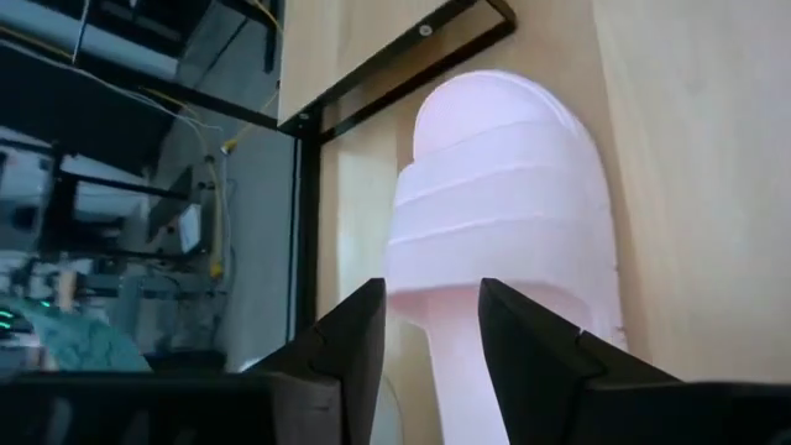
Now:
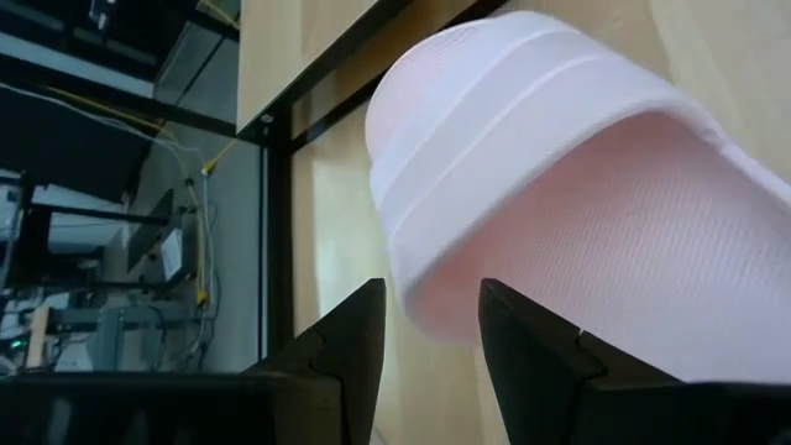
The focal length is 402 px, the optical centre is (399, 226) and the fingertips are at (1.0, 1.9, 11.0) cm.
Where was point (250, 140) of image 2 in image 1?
[285, 132]
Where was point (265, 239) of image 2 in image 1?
[296, 218]
